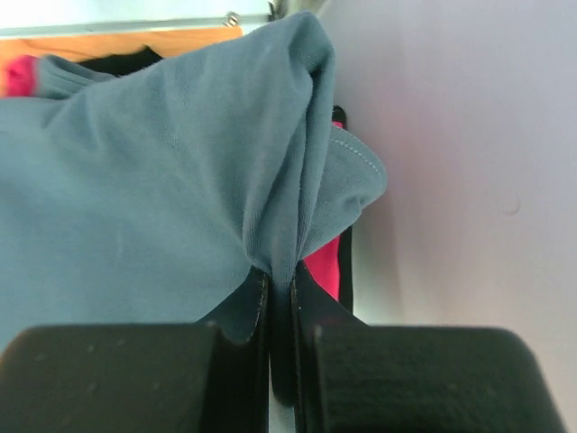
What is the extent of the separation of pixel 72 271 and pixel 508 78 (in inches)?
8.50

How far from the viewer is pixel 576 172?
127 millimetres

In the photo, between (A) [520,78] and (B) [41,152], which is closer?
(A) [520,78]

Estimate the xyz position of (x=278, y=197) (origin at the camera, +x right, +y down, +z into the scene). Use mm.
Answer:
(-2, -6, 112)

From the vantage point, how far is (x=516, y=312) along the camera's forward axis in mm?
164

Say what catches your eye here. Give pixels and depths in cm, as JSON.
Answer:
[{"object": "strip", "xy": [324, 265], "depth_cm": 22.0}, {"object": "grey t-shirt", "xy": [136, 180], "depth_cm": 16.0}]

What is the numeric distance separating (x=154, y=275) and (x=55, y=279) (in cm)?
5.1

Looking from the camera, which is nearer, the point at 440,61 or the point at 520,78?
the point at 520,78

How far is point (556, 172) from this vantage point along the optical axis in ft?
0.439

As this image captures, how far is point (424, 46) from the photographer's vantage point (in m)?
0.187

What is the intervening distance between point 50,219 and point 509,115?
21.7cm

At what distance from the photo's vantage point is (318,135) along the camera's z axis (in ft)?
0.386

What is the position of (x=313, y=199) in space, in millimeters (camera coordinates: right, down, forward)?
(10, -5, 117)

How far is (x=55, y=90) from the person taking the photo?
0.625 feet

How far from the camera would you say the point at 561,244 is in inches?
5.39

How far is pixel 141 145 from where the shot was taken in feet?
0.500

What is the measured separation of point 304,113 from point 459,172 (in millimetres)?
111

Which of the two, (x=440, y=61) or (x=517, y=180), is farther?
(x=440, y=61)
